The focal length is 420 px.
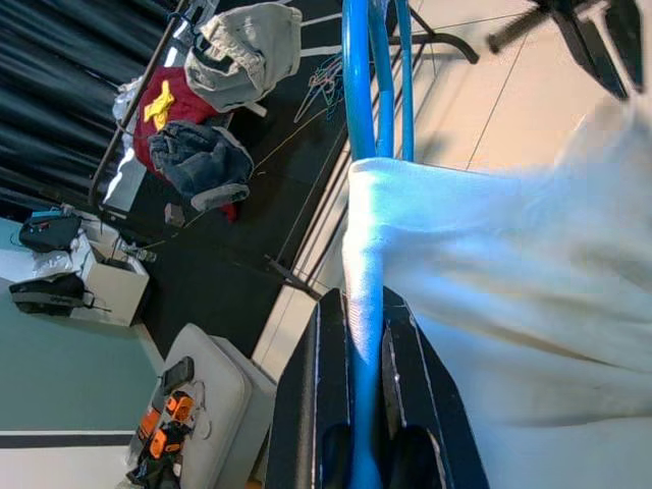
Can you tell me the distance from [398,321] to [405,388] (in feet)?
0.052

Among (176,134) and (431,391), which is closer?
(431,391)

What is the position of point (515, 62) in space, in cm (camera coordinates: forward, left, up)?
(117.9, -53.6, 51.7)

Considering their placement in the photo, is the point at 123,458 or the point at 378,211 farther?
the point at 123,458

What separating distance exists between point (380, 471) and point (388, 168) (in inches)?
2.51

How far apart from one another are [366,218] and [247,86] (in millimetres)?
1070

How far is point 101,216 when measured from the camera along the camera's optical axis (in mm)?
938

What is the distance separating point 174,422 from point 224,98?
878 millimetres

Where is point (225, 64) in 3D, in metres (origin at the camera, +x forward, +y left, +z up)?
(1.026, 0.260, 0.443)

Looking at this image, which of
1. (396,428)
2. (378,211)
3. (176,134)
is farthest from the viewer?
(176,134)

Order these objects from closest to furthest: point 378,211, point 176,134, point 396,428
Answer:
point 396,428
point 378,211
point 176,134

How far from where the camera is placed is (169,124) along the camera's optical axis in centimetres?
100.2

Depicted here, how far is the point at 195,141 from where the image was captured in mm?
1004

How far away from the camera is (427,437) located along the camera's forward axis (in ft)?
0.210

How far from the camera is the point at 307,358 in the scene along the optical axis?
0.077 metres

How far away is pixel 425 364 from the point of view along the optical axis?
2.95 inches

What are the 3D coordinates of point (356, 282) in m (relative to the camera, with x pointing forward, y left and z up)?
(0.088, -0.006, -0.009)

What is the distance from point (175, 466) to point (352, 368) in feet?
4.032

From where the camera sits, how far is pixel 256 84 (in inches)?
40.52

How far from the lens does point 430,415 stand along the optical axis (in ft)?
0.218

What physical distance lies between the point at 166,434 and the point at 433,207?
1.201 m

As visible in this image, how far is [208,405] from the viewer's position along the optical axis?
42.88 inches

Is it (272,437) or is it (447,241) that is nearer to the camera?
(272,437)
